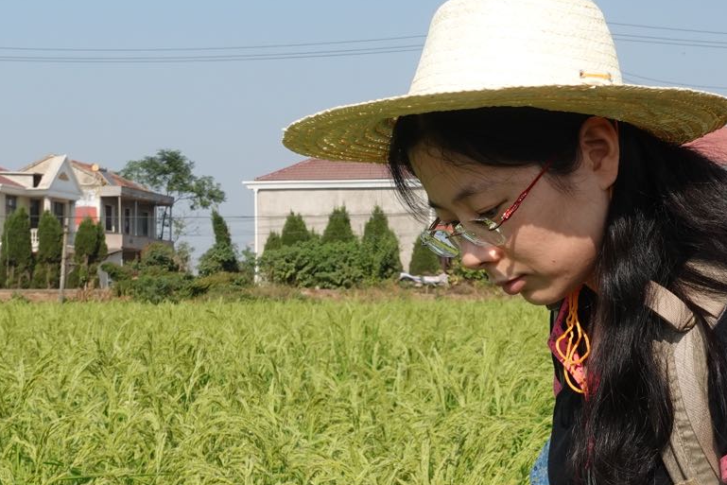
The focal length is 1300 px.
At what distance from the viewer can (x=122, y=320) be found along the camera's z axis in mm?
9624

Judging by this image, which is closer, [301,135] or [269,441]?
[301,135]

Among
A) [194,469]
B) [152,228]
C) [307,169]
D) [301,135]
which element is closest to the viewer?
[301,135]

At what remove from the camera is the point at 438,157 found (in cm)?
141

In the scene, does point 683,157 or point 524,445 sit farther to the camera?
point 524,445

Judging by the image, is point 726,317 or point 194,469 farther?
point 194,469

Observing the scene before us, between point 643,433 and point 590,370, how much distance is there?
0.09 m

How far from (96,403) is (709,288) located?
3.07 meters

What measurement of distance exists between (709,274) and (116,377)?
413 centimetres

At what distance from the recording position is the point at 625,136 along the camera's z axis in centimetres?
140

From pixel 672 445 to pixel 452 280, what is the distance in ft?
97.2

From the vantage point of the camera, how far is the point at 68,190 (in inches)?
2052

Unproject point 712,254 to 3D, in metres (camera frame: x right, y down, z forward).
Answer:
(0.34, 0.01, 1.28)

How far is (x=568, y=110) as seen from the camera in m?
1.36

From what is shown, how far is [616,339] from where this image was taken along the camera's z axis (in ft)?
4.12

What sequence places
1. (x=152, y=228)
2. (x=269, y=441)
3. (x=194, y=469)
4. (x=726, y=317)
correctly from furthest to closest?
(x=152, y=228) → (x=269, y=441) → (x=194, y=469) → (x=726, y=317)

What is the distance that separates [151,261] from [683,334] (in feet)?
95.1

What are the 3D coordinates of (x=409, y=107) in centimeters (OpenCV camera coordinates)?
(5, -14, 137)

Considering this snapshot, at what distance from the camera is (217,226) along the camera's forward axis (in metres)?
40.7

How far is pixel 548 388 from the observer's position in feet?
16.9

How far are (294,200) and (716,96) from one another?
44242 millimetres

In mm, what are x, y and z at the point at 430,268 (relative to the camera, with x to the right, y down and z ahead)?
(2012, 808, 38939)

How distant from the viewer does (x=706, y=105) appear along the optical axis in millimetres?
1379
